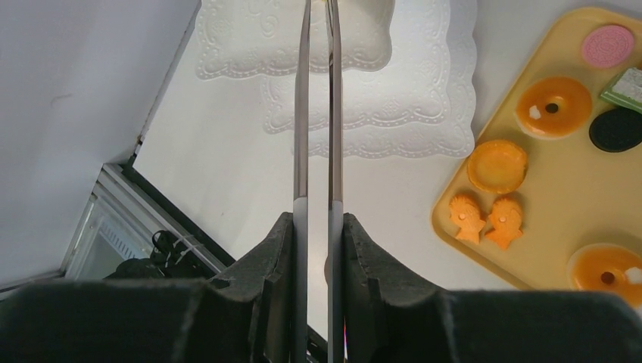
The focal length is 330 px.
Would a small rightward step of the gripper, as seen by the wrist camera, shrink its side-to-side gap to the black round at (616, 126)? yes
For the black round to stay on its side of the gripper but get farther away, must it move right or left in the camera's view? right
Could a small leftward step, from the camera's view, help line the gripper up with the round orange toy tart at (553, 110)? no
